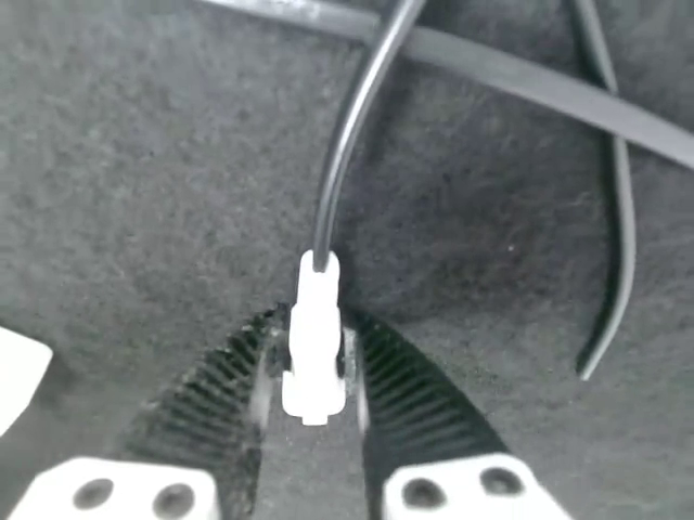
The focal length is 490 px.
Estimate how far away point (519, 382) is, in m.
0.140
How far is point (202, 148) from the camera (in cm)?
9.6
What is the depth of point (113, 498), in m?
0.072
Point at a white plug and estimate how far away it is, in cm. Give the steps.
Pixel: (315, 387)
Opposite edges: (288, 338), (341, 338)
Size in the image = 341 - 288 = 53 px
Real size ≈ 1.2 cm
Depth = focal length * real size / size in the image = 490 * 1.2 / 53 = 11.1 cm
